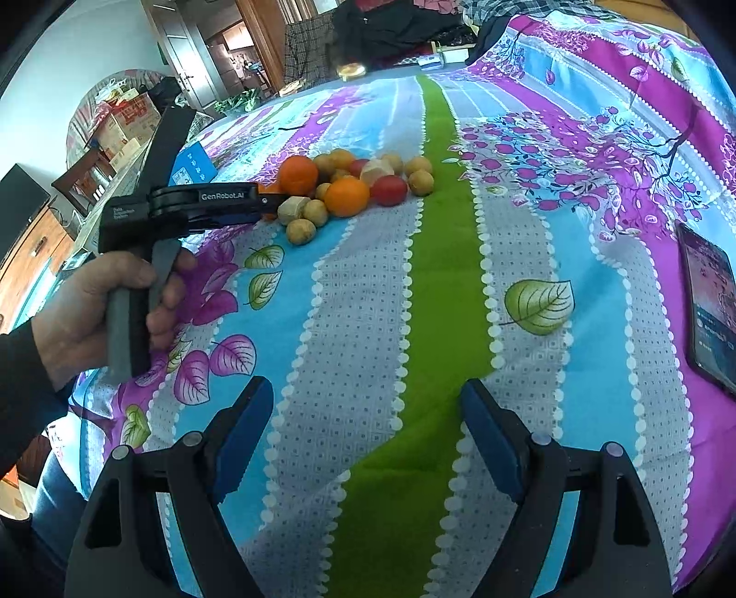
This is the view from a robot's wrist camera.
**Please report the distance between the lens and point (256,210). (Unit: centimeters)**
The camera is 20.6 cm from point (256,210).

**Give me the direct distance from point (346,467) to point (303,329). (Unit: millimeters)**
About 86 mm.

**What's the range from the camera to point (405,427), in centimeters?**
About 11.5 cm from the camera.

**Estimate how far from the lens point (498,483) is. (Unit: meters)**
0.068 m or so.

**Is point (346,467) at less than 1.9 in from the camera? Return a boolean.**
False

